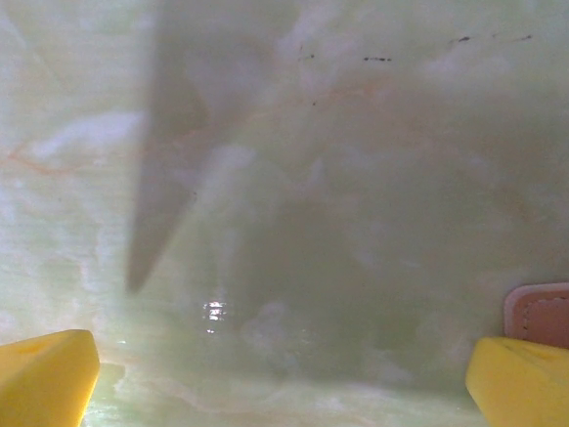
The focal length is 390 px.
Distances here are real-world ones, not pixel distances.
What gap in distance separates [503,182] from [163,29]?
3.12 inches

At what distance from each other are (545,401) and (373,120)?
0.201ft

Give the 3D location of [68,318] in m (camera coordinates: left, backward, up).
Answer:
(0.057, -0.101, -0.028)

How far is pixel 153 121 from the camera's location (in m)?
0.09

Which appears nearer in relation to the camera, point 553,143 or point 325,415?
point 553,143

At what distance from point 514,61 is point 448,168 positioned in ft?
0.08

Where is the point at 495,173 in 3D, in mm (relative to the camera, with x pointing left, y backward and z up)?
(-45, -81, 9)

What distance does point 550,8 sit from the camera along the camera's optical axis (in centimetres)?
7.3

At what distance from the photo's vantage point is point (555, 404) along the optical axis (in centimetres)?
6.6

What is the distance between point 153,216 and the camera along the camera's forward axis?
9.1 centimetres

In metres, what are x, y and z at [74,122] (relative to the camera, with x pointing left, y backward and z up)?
(0.049, -0.088, 0.021)

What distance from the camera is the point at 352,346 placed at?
0.309 feet

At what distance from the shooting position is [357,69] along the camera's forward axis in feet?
0.26

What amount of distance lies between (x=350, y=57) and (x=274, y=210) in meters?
0.04

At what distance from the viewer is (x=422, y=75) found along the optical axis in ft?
0.26

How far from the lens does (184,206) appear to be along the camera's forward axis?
9.0cm

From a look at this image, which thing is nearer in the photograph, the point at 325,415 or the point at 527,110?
the point at 527,110

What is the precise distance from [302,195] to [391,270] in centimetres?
2.7

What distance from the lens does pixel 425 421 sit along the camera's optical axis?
0.10 m

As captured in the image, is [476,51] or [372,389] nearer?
[476,51]

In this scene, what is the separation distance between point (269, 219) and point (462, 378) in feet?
0.20
